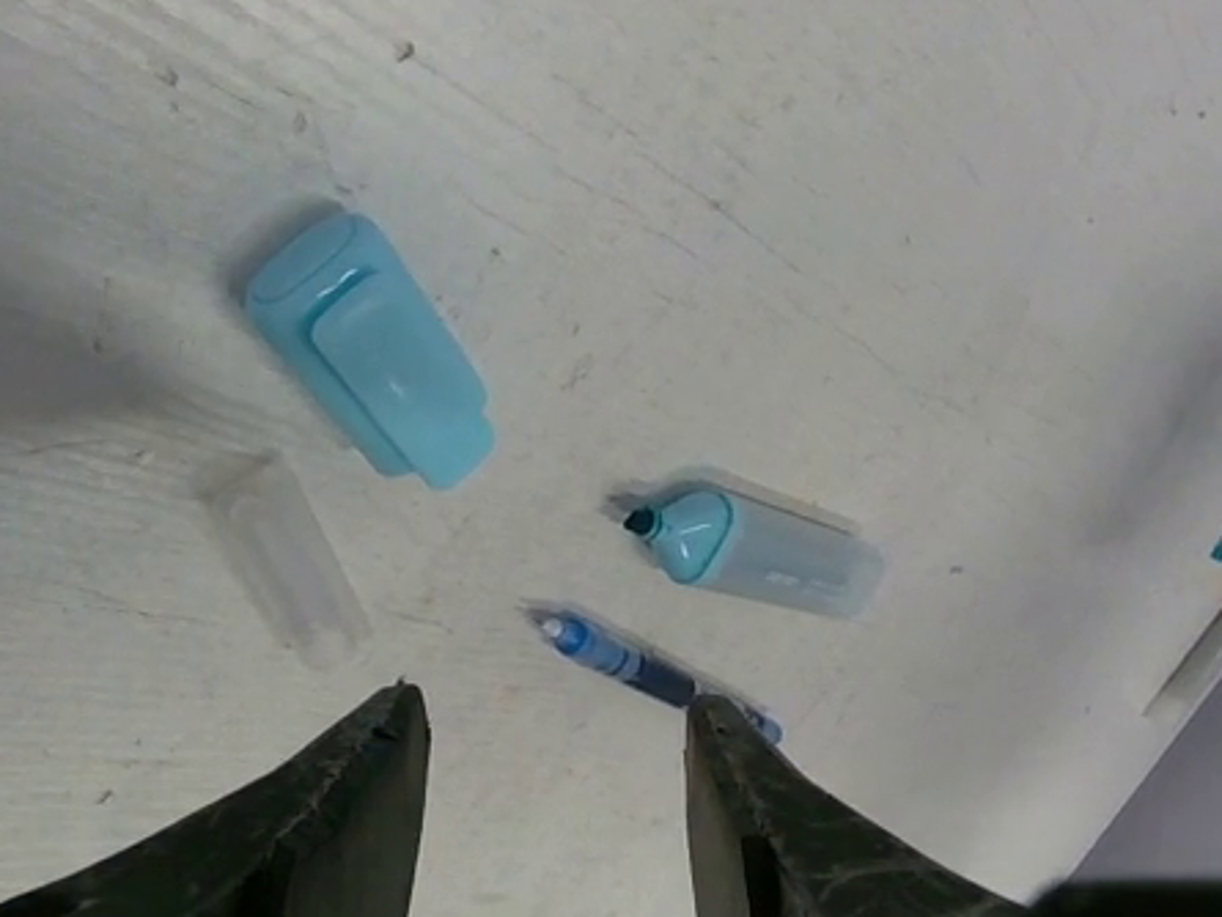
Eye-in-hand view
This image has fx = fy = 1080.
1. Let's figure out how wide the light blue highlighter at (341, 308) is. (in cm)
2.2 cm
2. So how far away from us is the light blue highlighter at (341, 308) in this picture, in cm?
15.3 cm
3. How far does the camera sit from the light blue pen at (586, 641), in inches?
9.6 in
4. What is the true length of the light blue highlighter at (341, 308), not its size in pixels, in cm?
4.6 cm
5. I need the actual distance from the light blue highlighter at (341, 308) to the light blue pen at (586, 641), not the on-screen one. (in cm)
11.0 cm
